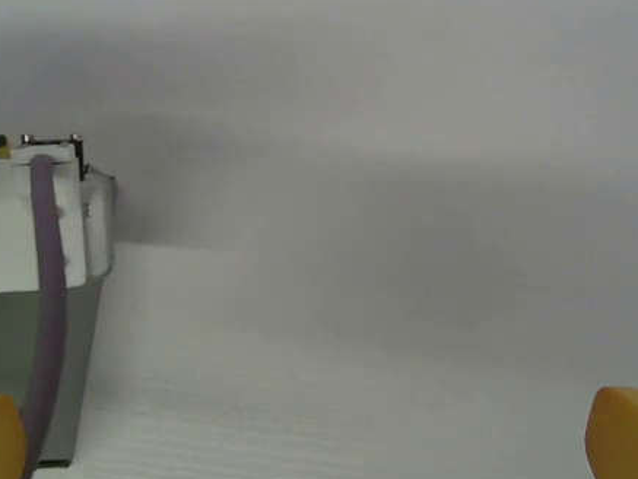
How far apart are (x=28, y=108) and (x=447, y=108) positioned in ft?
0.821

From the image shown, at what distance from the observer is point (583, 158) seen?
0.296 m

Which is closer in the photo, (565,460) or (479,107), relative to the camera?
(565,460)

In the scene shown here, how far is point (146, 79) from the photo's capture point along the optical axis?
13.27 inches

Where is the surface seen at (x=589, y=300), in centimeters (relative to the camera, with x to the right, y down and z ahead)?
(12.6, 2.8, 27.2)

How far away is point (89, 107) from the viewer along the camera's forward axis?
13.13 inches

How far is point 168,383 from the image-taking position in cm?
27.5

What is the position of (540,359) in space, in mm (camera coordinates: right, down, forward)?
(100, 54, 265)

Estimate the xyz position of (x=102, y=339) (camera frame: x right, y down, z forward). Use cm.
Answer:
(-10.9, 5.0, 28.5)

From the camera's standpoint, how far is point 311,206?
0.300 meters

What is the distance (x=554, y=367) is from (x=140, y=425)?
0.192 meters

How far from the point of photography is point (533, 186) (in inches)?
11.54

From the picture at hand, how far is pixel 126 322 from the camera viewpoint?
287 millimetres

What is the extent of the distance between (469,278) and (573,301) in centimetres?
4.8

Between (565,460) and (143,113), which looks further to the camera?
(143,113)

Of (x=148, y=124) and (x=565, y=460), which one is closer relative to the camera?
(x=565, y=460)

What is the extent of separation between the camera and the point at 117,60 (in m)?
0.344

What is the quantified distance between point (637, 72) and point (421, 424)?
22.1 centimetres

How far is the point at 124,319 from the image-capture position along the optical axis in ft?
0.945

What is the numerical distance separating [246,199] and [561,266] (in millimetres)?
161

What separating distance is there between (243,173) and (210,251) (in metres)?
0.047
